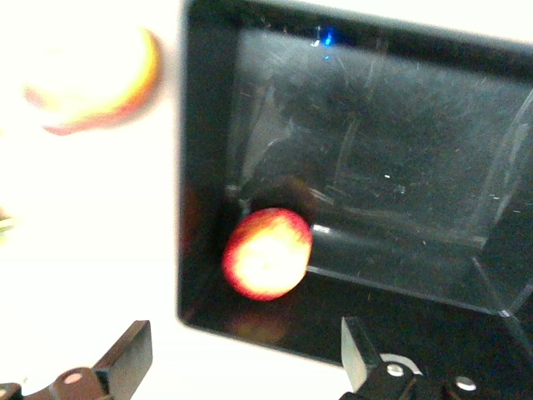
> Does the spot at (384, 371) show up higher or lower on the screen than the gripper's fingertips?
lower
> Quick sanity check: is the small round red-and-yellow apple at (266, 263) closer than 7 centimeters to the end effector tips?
no
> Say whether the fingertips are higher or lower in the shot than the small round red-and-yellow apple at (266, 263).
lower
